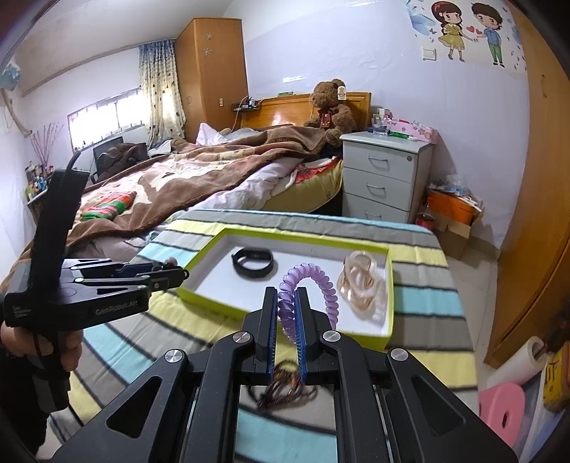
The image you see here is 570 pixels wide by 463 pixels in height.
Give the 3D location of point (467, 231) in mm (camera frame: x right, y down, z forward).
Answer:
(952, -39, 837)

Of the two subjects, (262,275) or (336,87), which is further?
(336,87)

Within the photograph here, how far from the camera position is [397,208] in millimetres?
934

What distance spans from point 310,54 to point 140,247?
1.794 meters

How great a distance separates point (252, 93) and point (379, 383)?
2525 mm

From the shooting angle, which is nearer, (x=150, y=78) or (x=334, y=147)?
(x=334, y=147)

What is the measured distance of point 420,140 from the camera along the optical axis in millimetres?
915

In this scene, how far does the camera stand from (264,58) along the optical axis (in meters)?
1.612

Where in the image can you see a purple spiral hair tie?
(320, 278)

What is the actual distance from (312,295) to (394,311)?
11.0 centimetres

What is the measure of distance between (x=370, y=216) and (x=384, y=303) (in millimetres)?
901

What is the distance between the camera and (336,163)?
109.6 centimetres

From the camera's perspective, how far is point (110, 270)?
0.171 metres

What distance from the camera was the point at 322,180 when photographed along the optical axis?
104.3 cm

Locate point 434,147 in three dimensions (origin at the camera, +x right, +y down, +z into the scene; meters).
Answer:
(0.904, -0.549, 1.000)

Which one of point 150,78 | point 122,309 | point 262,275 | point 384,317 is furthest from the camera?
point 150,78

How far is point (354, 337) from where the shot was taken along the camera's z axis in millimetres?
193

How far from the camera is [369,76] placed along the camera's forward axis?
1.077 m
